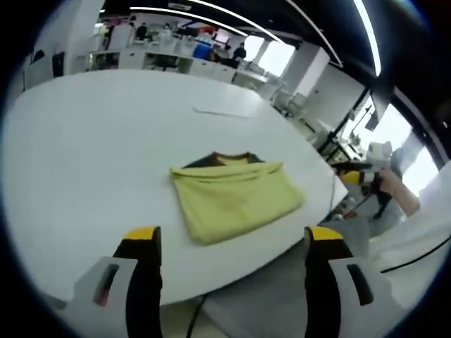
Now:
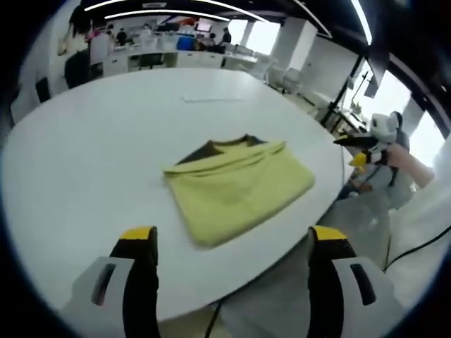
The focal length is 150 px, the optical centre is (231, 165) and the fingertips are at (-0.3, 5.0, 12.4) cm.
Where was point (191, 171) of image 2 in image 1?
[195, 176]
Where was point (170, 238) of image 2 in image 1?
[170, 232]
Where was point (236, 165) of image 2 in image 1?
[235, 177]
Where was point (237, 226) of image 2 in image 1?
[231, 230]
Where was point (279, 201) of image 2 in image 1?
[270, 214]
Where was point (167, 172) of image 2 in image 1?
[174, 173]
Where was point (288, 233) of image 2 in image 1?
[276, 242]
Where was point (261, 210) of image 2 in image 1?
[254, 219]
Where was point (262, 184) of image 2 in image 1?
[257, 197]
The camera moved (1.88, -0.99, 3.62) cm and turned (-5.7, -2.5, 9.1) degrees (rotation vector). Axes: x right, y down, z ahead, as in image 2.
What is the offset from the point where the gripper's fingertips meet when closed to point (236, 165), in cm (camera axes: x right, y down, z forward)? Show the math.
Same point in image 1: (235, 177)
Lens distortion: small
Corrected for the turn = (235, 177) rotated by (5.7, 2.5, -9.1) degrees = (242, 161)
Disparity in x = 242 - 236 = 6 px, too small to triangulate
Depth by eye ~ 35.1 cm
Right of the camera ~ 1.2 cm
Down from the camera ~ -0.2 cm
Offset = (right, down, depth) - fingertips = (1.2, -0.2, 35.1) - (-0.3, 5.0, 12.4) = (1.5, -5.2, 22.7) cm
Would the fingertips close on that exact spot? no
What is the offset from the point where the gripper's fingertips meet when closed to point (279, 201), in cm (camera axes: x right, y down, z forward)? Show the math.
Same point in image 1: (270, 214)
Lens distortion: too large to triangulate
Depth by eye ~ 30.7 cm
Right of the camera ~ 10.4 cm
Down from the camera ~ 7.6 cm
Offset = (right, down, depth) - fingertips = (10.4, 7.6, 30.7) - (-0.3, 5.0, 12.4) = (10.7, 2.6, 18.3) cm
Would the fingertips close on that exact spot? no
